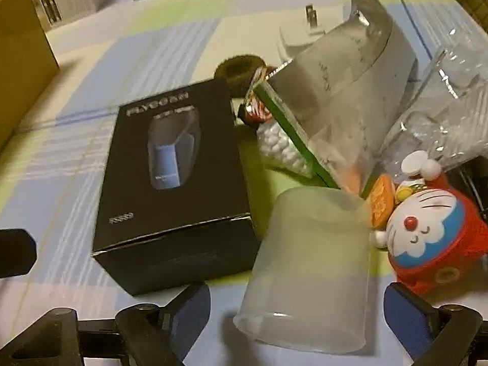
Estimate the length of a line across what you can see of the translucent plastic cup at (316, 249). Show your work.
Real span ≈ 7.8 cm
Endpoints: (299, 350), (327, 187)
Apparent span = √((327 − 299)² + (350 − 187)²) = 165 px
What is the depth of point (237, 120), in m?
0.282
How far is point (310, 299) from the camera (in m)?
0.143
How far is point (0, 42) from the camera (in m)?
0.283
